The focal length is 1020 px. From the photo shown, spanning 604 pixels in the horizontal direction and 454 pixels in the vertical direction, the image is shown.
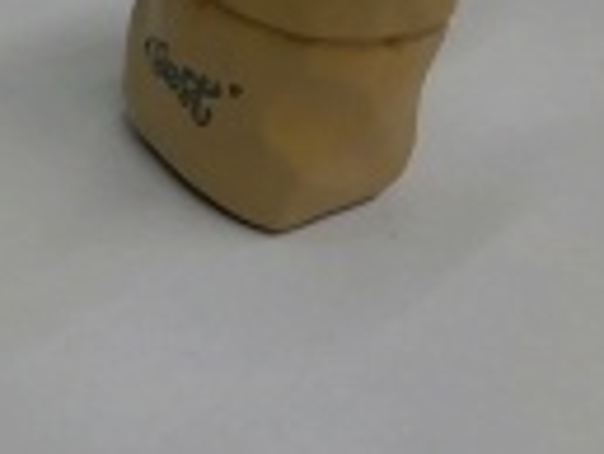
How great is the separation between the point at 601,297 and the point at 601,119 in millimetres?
102

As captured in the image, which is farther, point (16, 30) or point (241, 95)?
point (16, 30)

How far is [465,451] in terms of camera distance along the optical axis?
0.745 ft

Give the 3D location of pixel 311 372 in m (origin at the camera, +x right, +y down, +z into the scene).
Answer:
(0.002, 0.034, 0.235)

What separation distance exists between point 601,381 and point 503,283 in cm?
3.8

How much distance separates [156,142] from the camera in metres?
0.28

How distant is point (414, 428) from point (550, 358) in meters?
0.05

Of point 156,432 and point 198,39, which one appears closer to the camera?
point 156,432

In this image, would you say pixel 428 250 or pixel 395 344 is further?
pixel 428 250

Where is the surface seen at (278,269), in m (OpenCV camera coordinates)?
(-0.006, 0.011, 0.262)

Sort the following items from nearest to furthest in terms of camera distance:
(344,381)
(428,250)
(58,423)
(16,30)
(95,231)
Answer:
(58,423) → (344,381) → (95,231) → (428,250) → (16,30)

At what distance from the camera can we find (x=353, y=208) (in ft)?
0.95

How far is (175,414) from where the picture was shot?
21.6 centimetres

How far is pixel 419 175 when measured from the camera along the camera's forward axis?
310 millimetres

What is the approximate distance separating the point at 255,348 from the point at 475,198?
100 millimetres

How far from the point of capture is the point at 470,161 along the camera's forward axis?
323 millimetres

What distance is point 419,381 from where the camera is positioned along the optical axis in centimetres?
24.1

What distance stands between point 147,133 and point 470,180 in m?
0.10

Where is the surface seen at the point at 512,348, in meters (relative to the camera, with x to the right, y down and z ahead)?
(0.052, 0.030, 0.258)

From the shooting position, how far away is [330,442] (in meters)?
0.22

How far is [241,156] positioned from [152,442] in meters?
0.08

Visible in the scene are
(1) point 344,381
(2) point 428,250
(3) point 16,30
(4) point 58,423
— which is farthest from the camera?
(3) point 16,30

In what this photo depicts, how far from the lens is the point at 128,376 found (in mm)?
222
